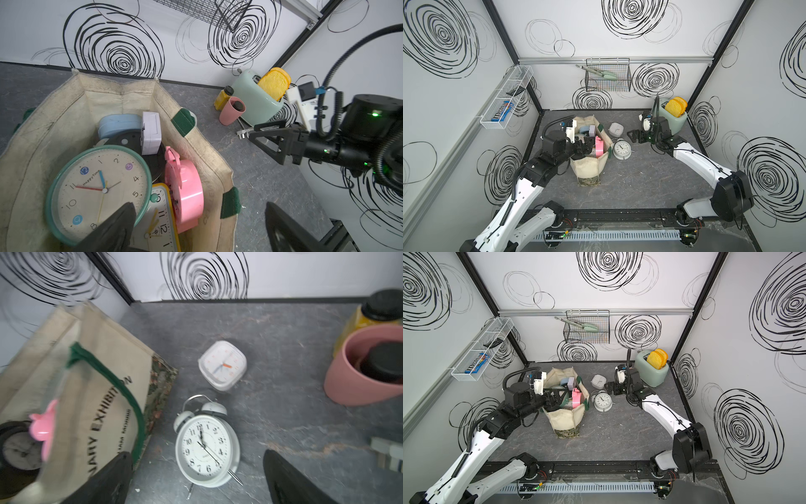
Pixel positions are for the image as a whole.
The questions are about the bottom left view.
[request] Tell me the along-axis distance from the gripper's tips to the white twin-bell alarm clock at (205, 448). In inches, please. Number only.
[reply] 4.2
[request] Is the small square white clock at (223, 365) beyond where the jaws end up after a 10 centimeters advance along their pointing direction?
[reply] yes
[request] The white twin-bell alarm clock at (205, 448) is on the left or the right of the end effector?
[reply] right
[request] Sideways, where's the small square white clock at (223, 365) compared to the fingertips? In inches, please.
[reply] 2.1 to the right
